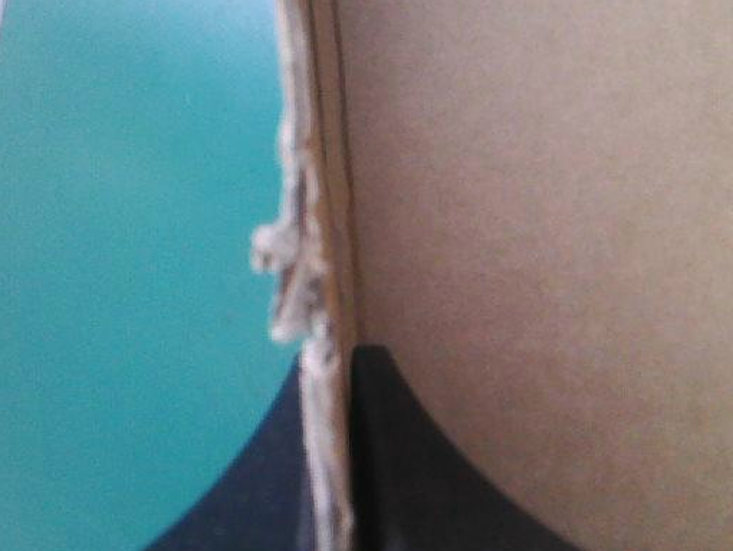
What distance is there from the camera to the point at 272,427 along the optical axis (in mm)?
93

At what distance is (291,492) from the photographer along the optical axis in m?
0.08

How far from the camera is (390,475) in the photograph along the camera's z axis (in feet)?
0.27

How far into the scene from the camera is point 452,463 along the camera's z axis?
8.4cm

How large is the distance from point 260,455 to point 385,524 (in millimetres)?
20

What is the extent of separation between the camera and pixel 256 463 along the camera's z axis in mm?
85

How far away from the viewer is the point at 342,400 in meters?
0.11

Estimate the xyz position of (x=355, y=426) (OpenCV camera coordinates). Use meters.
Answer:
(-0.002, 0.021, 0.103)

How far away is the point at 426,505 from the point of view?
0.07 metres

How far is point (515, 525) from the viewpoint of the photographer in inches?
2.80

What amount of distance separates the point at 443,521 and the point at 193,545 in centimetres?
2.4

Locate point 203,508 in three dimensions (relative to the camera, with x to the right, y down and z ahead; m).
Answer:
(-0.017, 0.024, 0.076)

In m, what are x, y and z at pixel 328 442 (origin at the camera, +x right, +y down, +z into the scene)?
(-0.005, 0.021, 0.092)

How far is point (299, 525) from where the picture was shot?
71 millimetres
